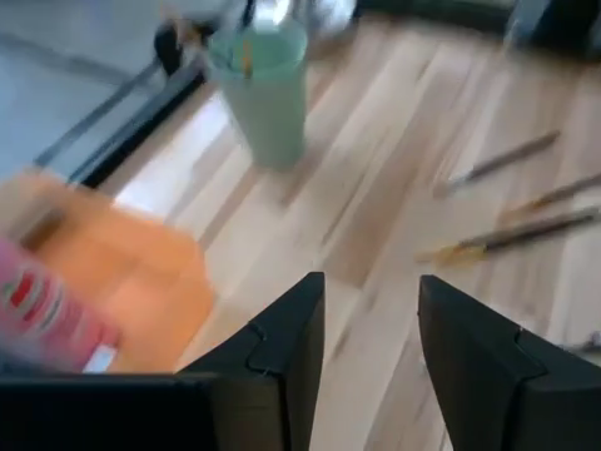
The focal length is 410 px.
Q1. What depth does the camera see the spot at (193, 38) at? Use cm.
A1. 29.8 centimetres.

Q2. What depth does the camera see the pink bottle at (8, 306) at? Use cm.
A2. 21.8 centimetres.

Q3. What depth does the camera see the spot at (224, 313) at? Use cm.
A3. 31.7 centimetres.

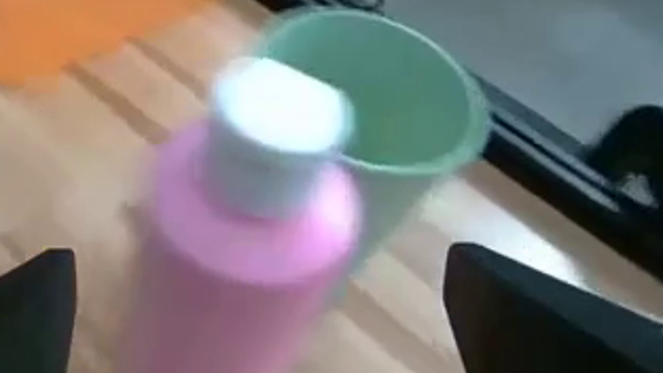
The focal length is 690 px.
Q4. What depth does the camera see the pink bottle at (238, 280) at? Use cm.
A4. 14.2 centimetres.

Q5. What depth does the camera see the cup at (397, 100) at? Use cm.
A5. 27.6 centimetres.

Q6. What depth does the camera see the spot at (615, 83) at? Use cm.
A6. 213.6 centimetres.

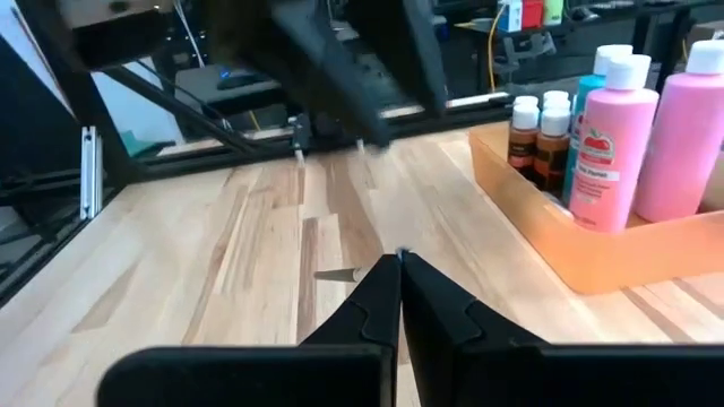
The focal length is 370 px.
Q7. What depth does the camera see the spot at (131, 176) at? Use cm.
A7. 62.8 centimetres.

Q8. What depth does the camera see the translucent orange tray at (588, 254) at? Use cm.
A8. 27.5 centimetres.

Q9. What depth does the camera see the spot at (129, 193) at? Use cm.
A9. 59.9 centimetres.

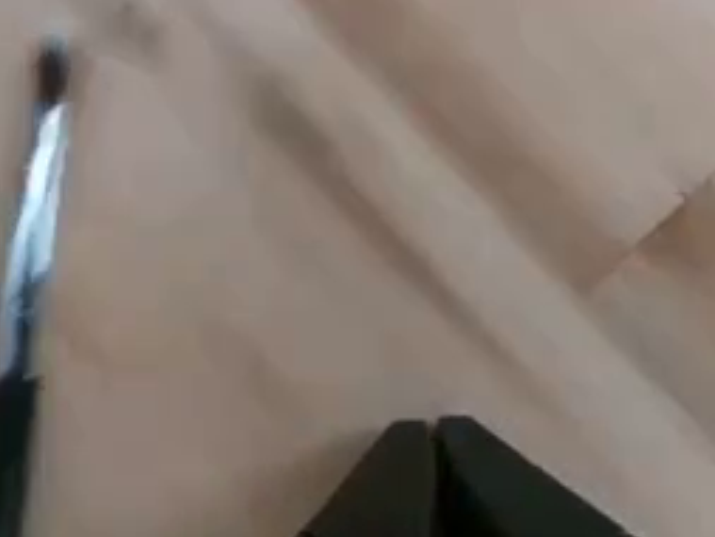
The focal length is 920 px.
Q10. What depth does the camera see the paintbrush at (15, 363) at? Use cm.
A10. 10.6 centimetres.

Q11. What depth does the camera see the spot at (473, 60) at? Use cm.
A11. 10.2 centimetres.

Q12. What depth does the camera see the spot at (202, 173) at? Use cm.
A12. 10.4 centimetres.

